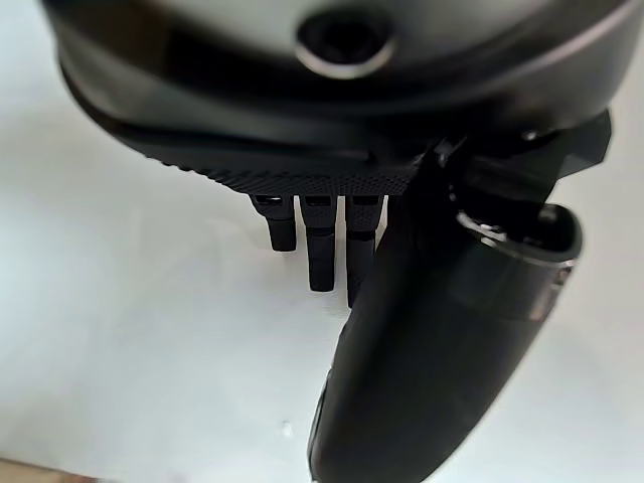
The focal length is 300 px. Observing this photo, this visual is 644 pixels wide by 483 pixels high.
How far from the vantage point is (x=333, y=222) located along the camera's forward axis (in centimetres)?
15.4

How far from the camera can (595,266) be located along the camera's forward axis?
156mm

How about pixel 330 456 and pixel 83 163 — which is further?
pixel 83 163

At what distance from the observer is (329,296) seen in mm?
193

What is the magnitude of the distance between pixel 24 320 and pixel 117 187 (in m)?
0.16

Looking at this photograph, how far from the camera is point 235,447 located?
21.9 centimetres

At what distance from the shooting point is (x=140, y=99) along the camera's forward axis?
4.8 centimetres

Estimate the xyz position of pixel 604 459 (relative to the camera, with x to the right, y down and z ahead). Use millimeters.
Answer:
(144, 111, 161)

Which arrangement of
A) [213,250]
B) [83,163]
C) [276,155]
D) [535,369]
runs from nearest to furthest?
[276,155] → [535,369] → [213,250] → [83,163]

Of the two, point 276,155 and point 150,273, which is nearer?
point 276,155

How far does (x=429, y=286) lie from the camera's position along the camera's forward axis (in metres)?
0.05

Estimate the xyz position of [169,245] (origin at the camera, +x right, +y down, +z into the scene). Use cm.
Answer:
(-12.1, -0.6, 22.1)

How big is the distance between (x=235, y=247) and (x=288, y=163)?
0.519 ft

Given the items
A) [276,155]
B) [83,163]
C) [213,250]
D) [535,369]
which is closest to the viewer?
[276,155]

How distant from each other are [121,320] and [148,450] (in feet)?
0.34

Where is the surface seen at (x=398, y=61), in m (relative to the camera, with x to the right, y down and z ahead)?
(0.009, -0.026, 0.042)

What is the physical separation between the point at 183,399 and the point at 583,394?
0.841 ft

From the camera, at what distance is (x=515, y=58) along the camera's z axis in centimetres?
4.1

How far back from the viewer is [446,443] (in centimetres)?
6.1

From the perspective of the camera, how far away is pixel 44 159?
0.24m

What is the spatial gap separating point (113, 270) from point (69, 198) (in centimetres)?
6.9

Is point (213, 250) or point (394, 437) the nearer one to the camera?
point (394, 437)

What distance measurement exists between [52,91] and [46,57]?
2.9 centimetres
